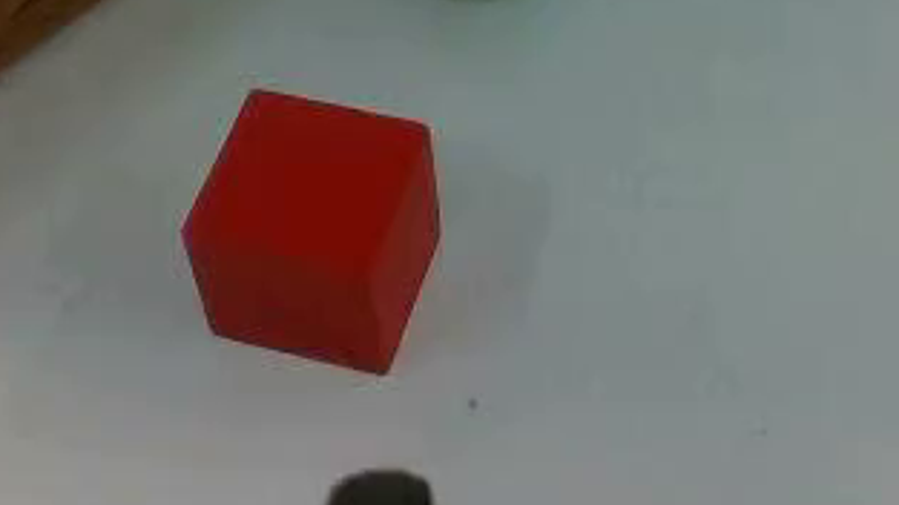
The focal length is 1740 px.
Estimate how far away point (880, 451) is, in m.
0.438
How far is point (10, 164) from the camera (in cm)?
50.2
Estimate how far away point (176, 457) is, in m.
0.441
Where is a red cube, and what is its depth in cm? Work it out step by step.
Pixel: (314, 222)
Edges: (283, 348), (340, 108)
Apparent size = √((340 - 283)² + (348 - 108)²) = 247 px
Real size ≈ 6.4 cm
Depth = focal length × real size / apparent size = 1740 × 6.4 / 247 = 45.1 cm
